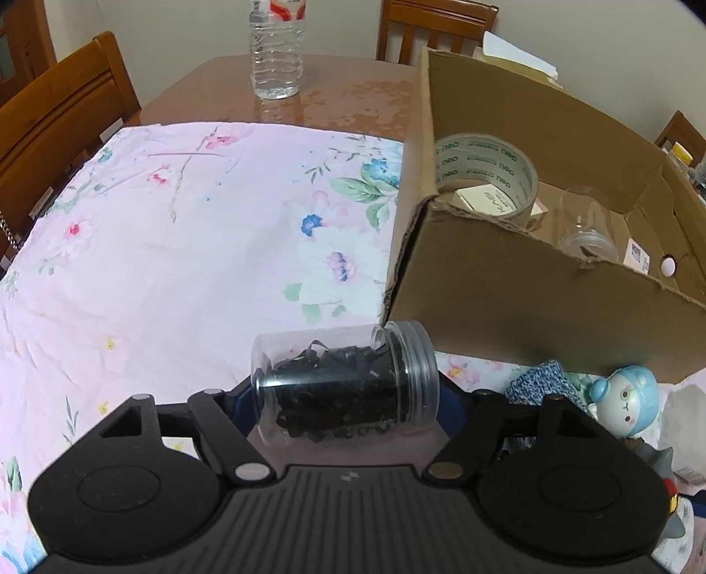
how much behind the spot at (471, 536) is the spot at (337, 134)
25.3cm.
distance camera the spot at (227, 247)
20.9cm.
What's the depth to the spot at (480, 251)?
10.6cm.
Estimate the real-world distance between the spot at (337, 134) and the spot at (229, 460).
30.2cm.
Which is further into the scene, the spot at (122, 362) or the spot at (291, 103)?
The spot at (291, 103).
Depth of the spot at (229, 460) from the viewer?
6.3cm.
